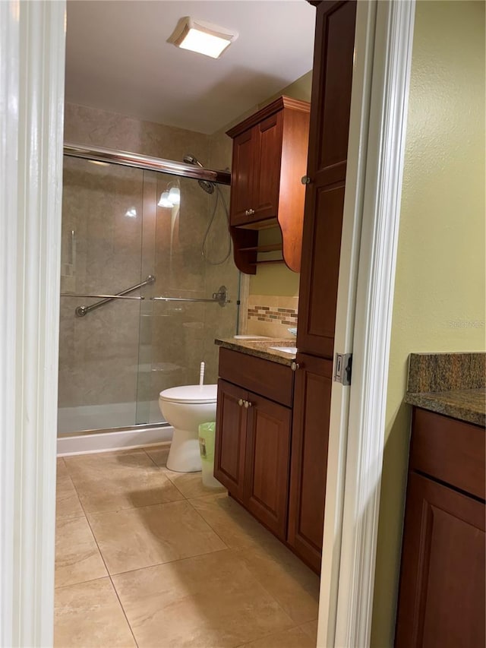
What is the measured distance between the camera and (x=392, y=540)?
4.09 feet

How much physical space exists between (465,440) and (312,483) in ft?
2.34

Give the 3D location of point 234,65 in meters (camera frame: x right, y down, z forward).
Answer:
(-0.05, -1.46, 2.59)

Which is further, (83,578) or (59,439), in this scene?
(59,439)

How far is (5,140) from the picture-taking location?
70cm

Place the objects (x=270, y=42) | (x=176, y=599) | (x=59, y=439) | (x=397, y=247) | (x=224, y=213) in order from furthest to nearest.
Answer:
(x=224, y=213) > (x=59, y=439) > (x=270, y=42) > (x=176, y=599) > (x=397, y=247)

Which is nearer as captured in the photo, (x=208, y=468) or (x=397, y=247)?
(x=397, y=247)

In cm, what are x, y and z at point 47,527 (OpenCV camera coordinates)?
(-34, 36, 80)

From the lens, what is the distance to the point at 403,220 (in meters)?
1.16

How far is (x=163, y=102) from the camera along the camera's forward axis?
3186mm

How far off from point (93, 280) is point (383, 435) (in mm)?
2902

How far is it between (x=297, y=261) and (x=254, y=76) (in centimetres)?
117

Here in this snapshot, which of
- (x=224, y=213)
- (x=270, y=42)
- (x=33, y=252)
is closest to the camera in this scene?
(x=33, y=252)

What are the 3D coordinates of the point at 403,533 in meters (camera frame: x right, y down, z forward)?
(0.44, 0.57, 1.24)

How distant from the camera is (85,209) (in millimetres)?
3484

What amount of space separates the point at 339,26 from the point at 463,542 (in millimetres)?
1628

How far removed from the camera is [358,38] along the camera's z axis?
1143 mm

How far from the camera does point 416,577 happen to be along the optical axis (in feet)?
3.90

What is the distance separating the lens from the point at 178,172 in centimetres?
313

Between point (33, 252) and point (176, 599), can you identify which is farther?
point (176, 599)

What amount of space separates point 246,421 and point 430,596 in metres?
1.08

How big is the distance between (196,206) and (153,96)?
0.85m

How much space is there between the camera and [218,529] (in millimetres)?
2105
